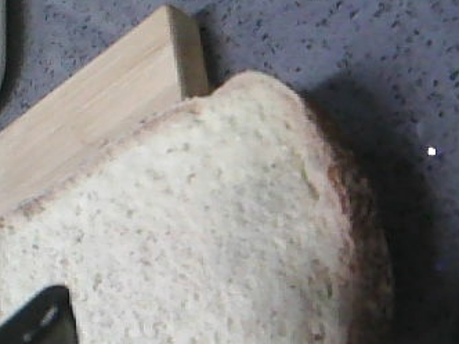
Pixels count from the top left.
Prompt: What's the remaining forward stroke to the bread at (197, 267)? Report lengths in millimetres.
Response: 54mm

Prompt: Left/right offset of the bread at (197, 267) with respect to the end effector? Report lengths in millimetres.
Response: left 20mm

